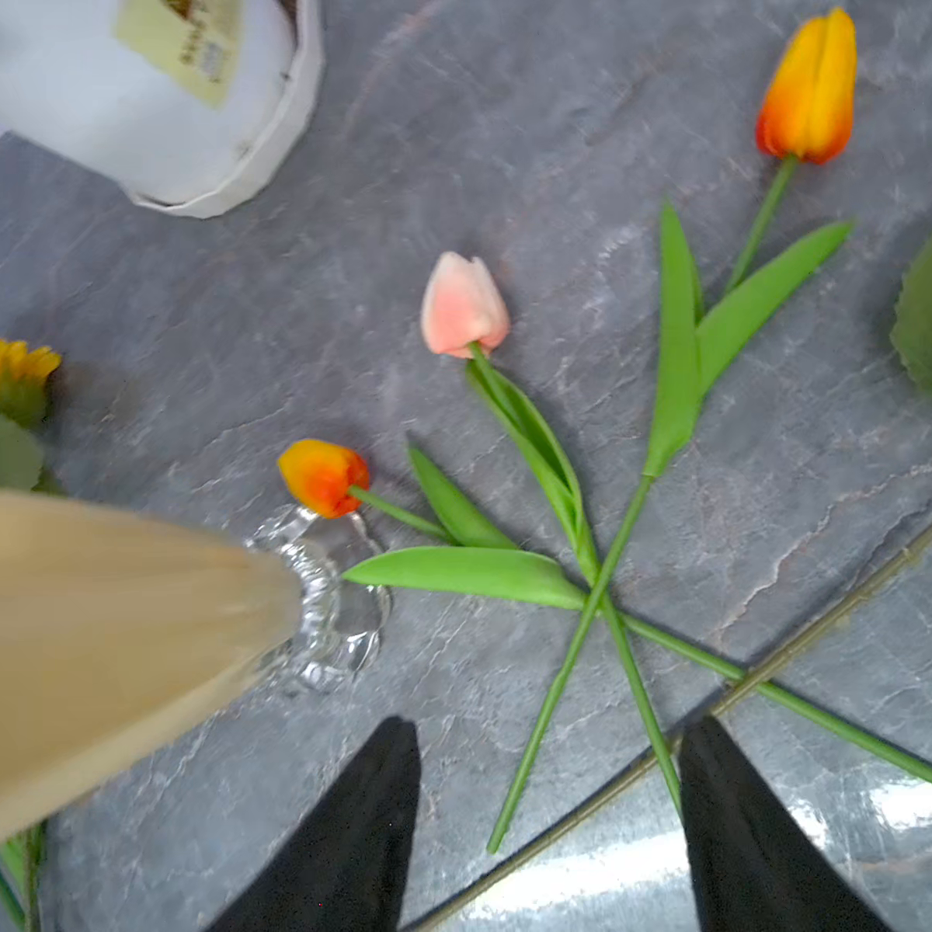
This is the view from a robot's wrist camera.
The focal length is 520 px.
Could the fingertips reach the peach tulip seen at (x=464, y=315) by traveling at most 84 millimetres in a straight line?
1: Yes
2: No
2
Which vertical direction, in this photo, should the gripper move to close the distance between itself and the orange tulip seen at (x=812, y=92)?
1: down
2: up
2
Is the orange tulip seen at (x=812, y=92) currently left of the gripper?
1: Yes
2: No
2
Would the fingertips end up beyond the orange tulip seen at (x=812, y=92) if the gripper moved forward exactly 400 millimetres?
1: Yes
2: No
1
